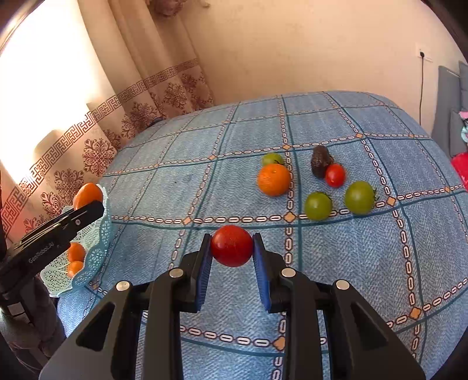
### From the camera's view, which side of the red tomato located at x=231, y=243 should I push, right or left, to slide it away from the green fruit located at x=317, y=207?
right

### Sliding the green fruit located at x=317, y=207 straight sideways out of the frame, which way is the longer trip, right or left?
left

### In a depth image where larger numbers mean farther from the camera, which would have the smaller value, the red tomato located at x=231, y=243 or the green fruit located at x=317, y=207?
the red tomato

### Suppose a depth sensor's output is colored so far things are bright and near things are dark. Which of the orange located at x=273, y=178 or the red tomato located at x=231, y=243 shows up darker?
the red tomato

